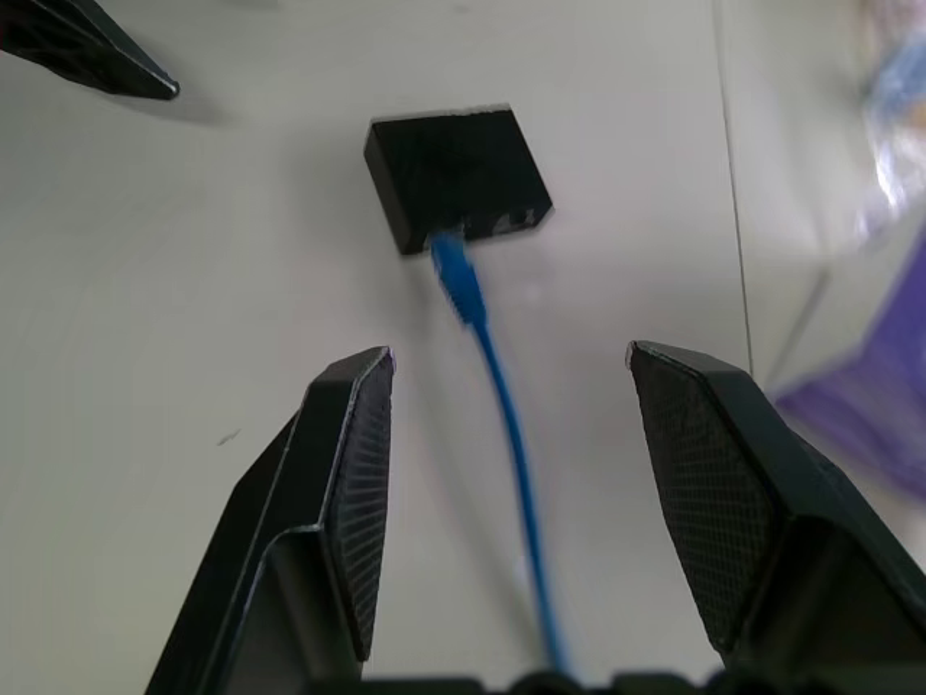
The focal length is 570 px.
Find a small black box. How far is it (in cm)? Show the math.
Pixel: (455, 170)
Edges: (444, 115), (471, 239)
Size in the image = √((471 - 444)² + (239 - 115)²) = 127 px
Physical size ≈ 4.4 cm
Depth = focal length × physical size / size in the image = 570 × 4.4 / 127 = 19.7 cm
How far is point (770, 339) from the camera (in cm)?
23.4
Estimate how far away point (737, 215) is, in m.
0.26
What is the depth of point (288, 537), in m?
0.06
